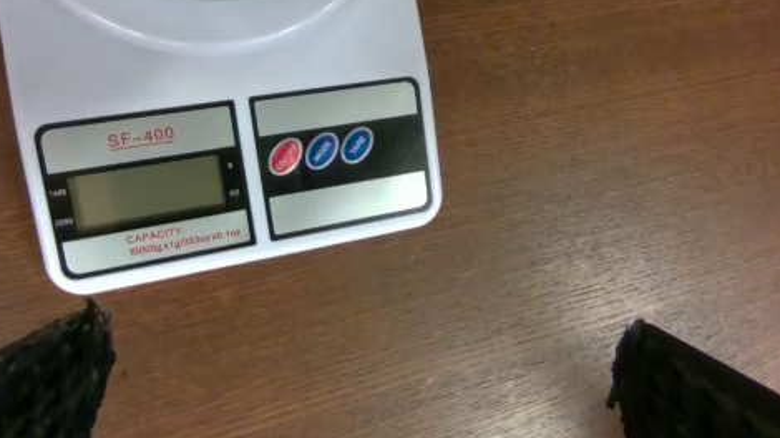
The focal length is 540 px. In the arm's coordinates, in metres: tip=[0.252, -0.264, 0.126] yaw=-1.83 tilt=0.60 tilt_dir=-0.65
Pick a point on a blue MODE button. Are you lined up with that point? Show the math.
Blue MODE button: at (359, 140)
Going straight down, the gripper lands at: (287, 265)
Offset right in the image ≈ 0.024 m
Offset up in the image ≈ 0.052 m
Image right, in the arm's axes = (cos(yaw), sin(yaw)) = (cos(-1.83), sin(-1.83)) = (-0.256, -0.967)
Image up, in the arm's axes = (-sin(yaw), cos(yaw)) = (0.967, -0.256)
Move = offset right * image right + offset up * image up = 0.024 * (-0.256, -0.967) + 0.052 * (0.967, -0.256) = (0.044, -0.037) m
Goal = tip + move = (0.252, -0.264) + (0.044, -0.037) = (0.296, -0.301) m
Distance to move = sqrt(0.044^2 + (-0.037)^2) = 0.057 m
Lined up (within 0.02 m)? 0.057 >= 0.02, so no
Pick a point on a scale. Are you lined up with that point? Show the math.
Scale: at (229, 146)
Going straight down, the gripper lands at: (287, 265)
Offset right in the image ≈ -0.025 m
Offset up in the image ≈ 0.047 m
Image right, in the arm's axes = (cos(yaw), sin(yaw)) = (cos(-1.83), sin(-1.83)) = (-0.256, -0.967)
Image up, in the arm's axes = (-sin(yaw), cos(yaw)) = (0.967, -0.256)
Move = offset right * image right + offset up * image up = -0.025 * (-0.256, -0.967) + 0.047 * (0.967, -0.256) = (0.052, 0.012) m
Goal = tip + move = (0.252, -0.264) + (0.052, 0.012) = (0.304, -0.252) m
Distance to move = sqrt(0.052^2 + 0.012^2) = 0.053 m
Lined up (within 0.02 m)? 0.053 >= 0.02, so no
